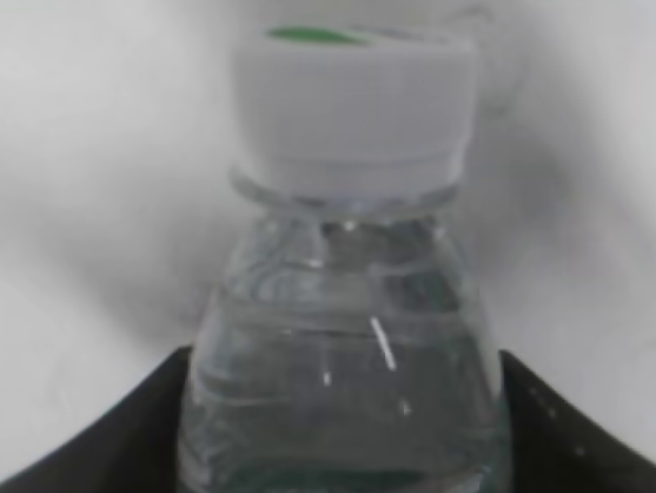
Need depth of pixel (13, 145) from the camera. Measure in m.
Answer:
~0.115 m.
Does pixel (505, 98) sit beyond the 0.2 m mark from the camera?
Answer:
No.
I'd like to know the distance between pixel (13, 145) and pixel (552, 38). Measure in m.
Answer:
~0.108 m.
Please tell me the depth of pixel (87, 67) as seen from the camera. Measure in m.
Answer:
~0.109 m.
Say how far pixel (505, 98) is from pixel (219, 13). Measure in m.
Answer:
~0.059 m.
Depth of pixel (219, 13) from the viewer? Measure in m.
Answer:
~0.107 m.
